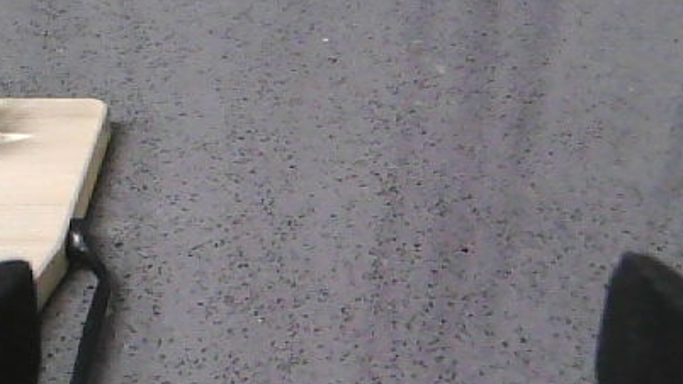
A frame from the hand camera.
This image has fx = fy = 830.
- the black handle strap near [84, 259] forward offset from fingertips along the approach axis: 19.1 cm
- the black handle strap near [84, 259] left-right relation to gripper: left
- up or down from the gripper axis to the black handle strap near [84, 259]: down
